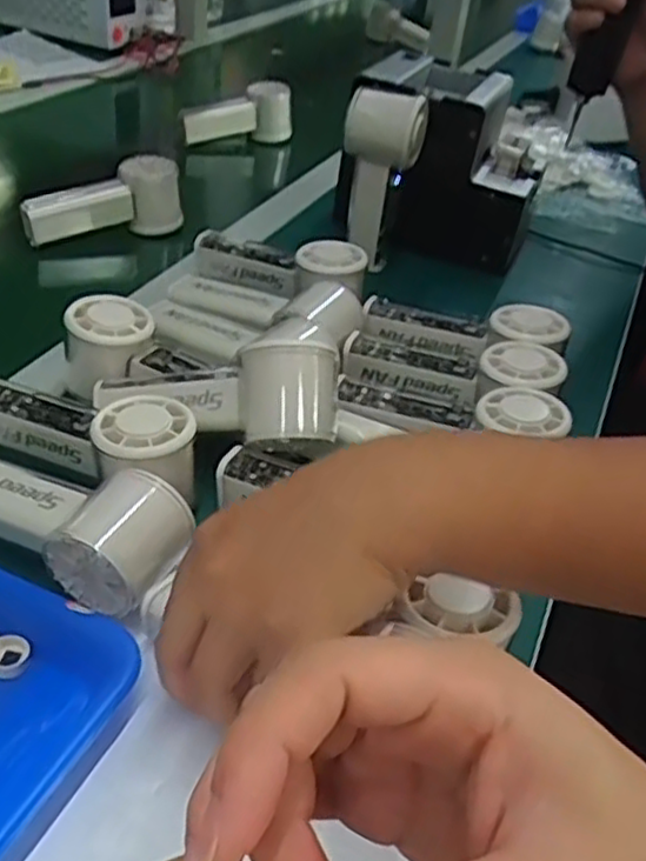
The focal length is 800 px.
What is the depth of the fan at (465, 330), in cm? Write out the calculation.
Endpoints: (363, 324), (570, 335)
Physical size ≈ 15.7 cm
Size in pixels = √((570 - 363)² + (335 - 324)²) = 207 px
Distance = focal length × physical size / size in pixels = 800 × 15.7 / 207 = 60.7 cm
